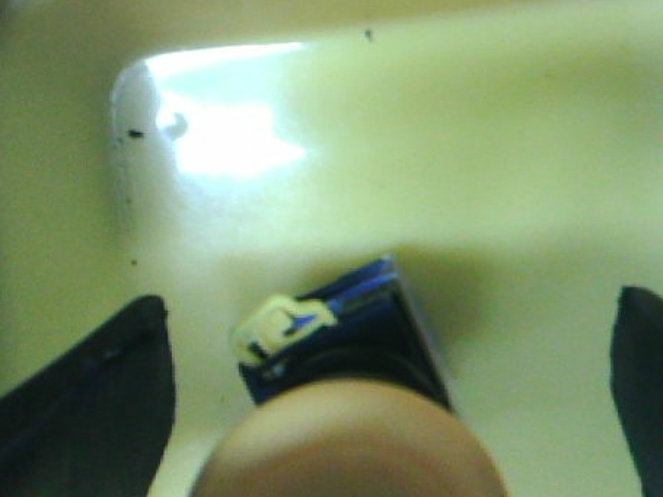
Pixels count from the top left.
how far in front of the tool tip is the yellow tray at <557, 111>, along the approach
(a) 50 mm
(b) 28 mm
(a) 50 mm

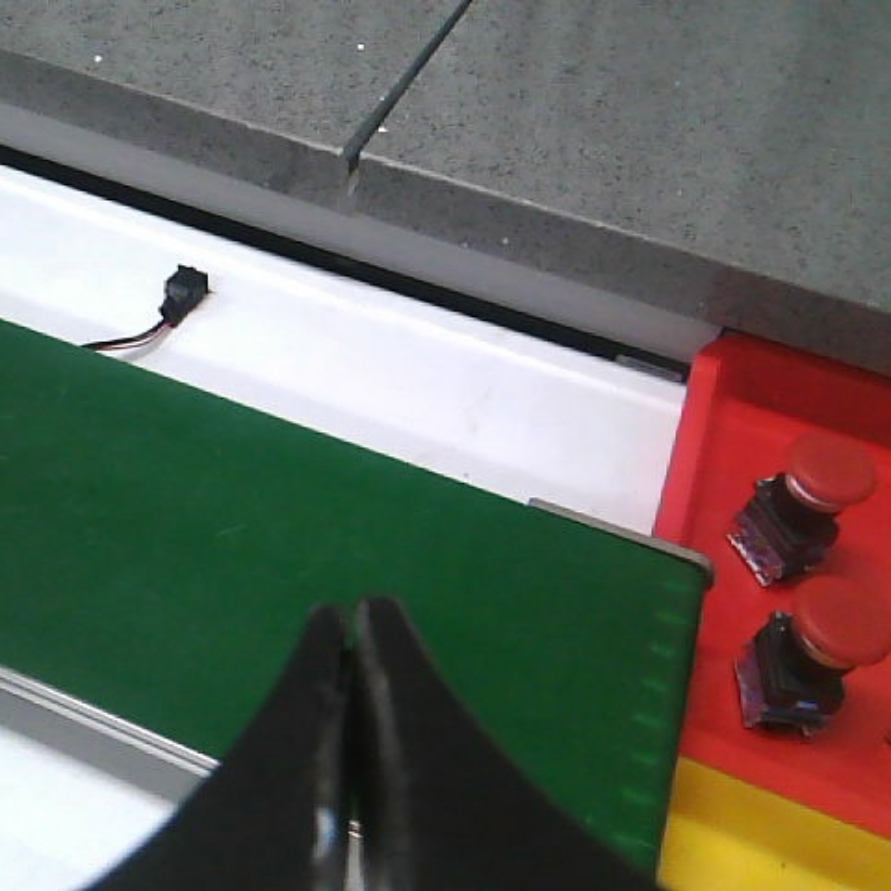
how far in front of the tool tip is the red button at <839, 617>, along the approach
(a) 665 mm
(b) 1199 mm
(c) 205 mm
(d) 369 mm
(c) 205 mm

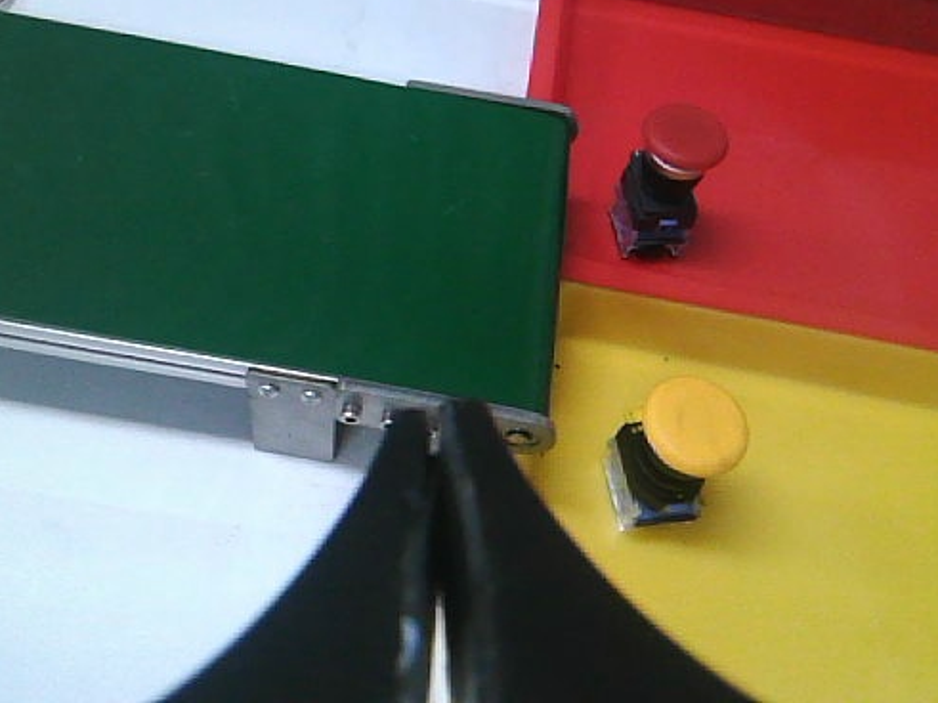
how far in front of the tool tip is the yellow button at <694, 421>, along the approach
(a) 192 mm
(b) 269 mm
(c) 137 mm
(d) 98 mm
(a) 192 mm

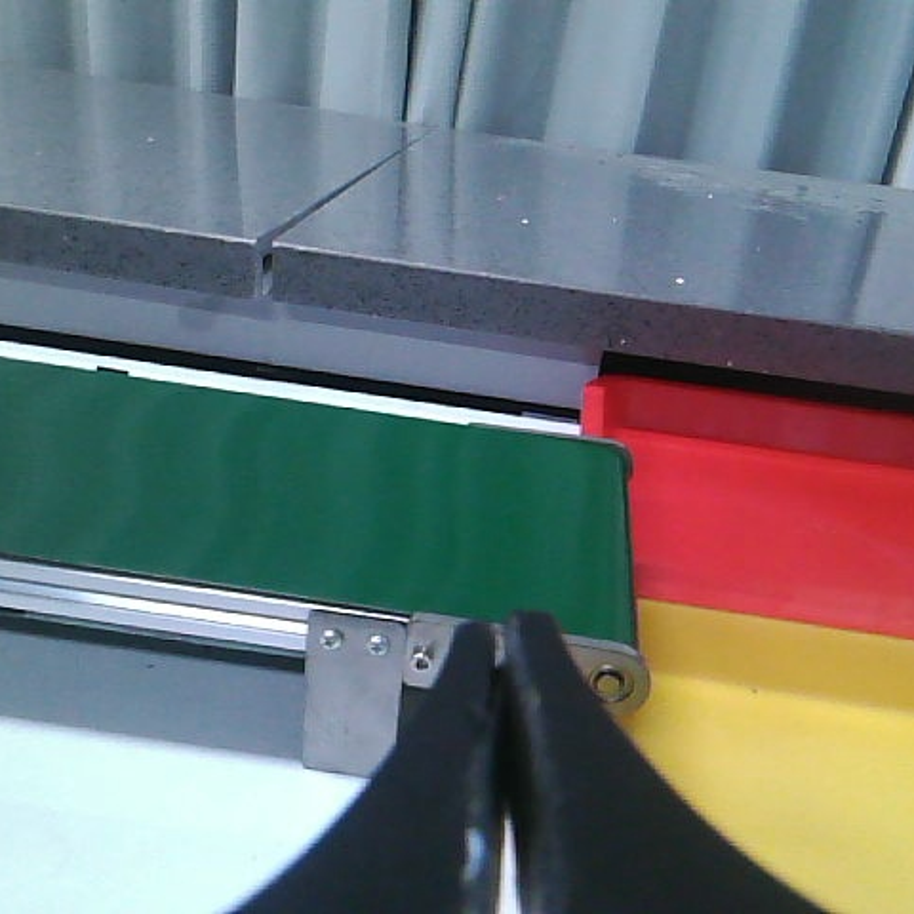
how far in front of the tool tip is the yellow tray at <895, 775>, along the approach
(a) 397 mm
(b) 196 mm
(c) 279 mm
(b) 196 mm

